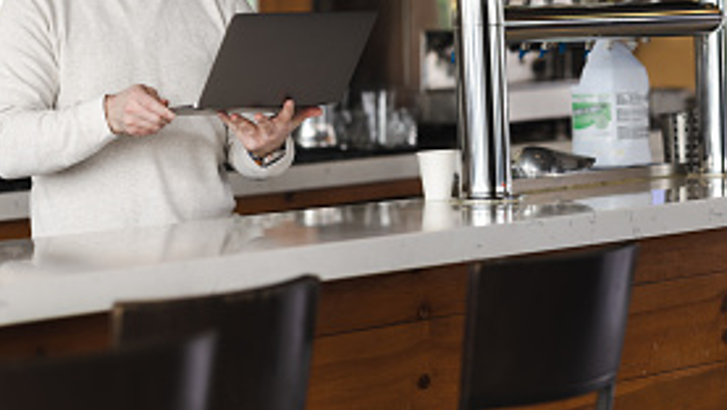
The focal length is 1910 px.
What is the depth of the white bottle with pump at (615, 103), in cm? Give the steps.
Opposite edges: (608, 39), (611, 167)
Physical size ≈ 29.3 cm
Size in the image = √((611 - 608)² + (167 - 39)²) = 128 px
Distance = focal length × physical size / size in the image = 1910 × 29.3 / 128 = 437.2 cm
